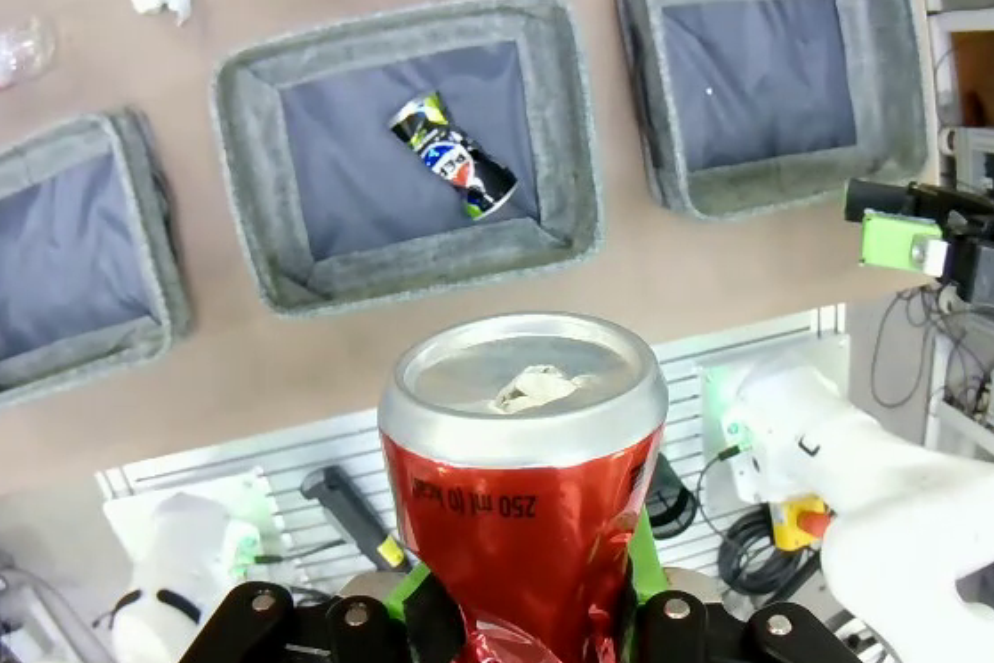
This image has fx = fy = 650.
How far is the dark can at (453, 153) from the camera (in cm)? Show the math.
Actual size ≈ 4.1 cm
Endpoints: (433, 173), (470, 139)
Size in pixels = sqrt((470 - 433)^2 + (173 - 139)^2) = 50 px
Distance from the camera = focal length * actual size / size in pixels = 650 * 4.1 / 50 = 53.3 cm
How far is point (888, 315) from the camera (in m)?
1.723
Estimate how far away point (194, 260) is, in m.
0.536
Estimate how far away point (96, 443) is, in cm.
58.0
